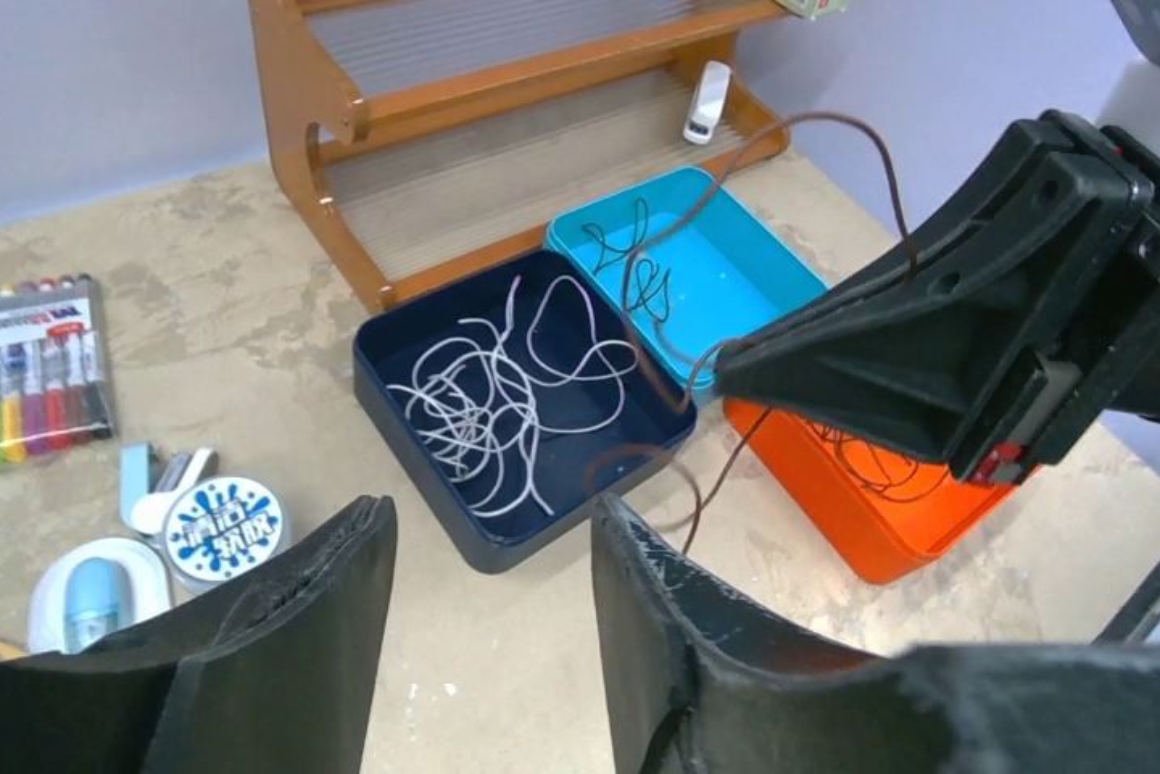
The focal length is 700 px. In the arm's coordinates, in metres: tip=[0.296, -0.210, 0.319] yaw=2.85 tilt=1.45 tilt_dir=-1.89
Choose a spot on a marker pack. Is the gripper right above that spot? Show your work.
Marker pack: at (21, 403)
Where the gripper would land: (419, 743)
Offset right in the picture ≈ -0.272 m
Offset up in the picture ≈ 0.187 m
Picture right, in the arm's axes = (cos(yaw), sin(yaw)) = (cos(2.85), sin(2.85)) = (-0.958, 0.287)
Picture up, in the arm's axes = (-sin(yaw), cos(yaw)) = (-0.287, -0.958)
Move = offset right × picture right + offset up × picture up = -0.272 × (-0.958, 0.287) + 0.187 × (-0.287, -0.958) = (0.207, -0.257) m
Target = tip + move = (0.296, -0.210) + (0.207, -0.257) = (0.503, -0.467) m
Distance to move = √(0.207² + (-0.257)²) = 0.330 m
Lined up (within 0.02 m)? 0.330 ≥ 0.02, so no
